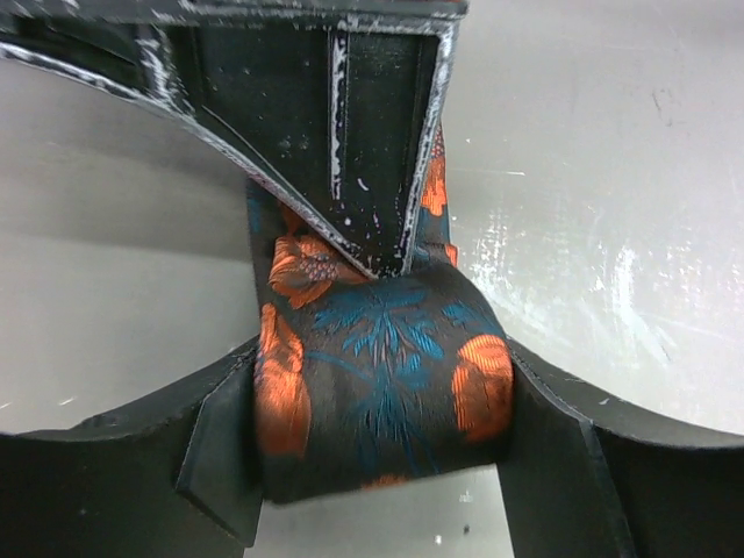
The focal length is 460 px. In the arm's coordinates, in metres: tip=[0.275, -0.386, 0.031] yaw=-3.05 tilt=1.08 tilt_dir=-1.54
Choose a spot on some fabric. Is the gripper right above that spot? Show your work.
Fabric: at (384, 377)
Going straight down, the gripper lands at: (380, 338)
Gap right in the picture ≈ -0.004 m
Gap up in the picture ≈ -0.013 m
Picture right, in the arm's axes = (cos(yaw), sin(yaw)) = (cos(-3.05), sin(-3.05)) = (-0.996, -0.091)
Picture up, in the arm's axes = (-sin(yaw), cos(yaw)) = (0.091, -0.996)
Move = gap right · picture right + gap up · picture up = -0.004 · (-0.996, -0.091) + (-0.013) · (0.091, -0.996) = (0.003, 0.013) m
Target = tip + move = (0.275, -0.386) + (0.003, 0.013) = (0.278, -0.373) m
Distance to move = √(0.003² + 0.013²) = 0.013 m
Lined up (within 0.02 m)? 0.013 < 0.02, so yes
